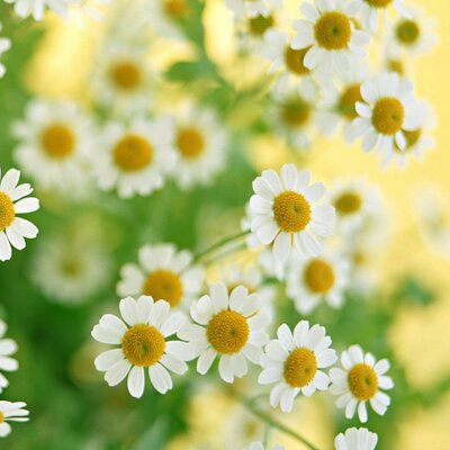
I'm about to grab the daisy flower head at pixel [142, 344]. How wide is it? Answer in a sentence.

A grasp on the daisy flower head at pixel [142, 344] requires a jaw opening of about 19 mm.

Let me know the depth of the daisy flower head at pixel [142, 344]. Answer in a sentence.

The daisy flower head at pixel [142, 344] is at a depth of 256 mm.

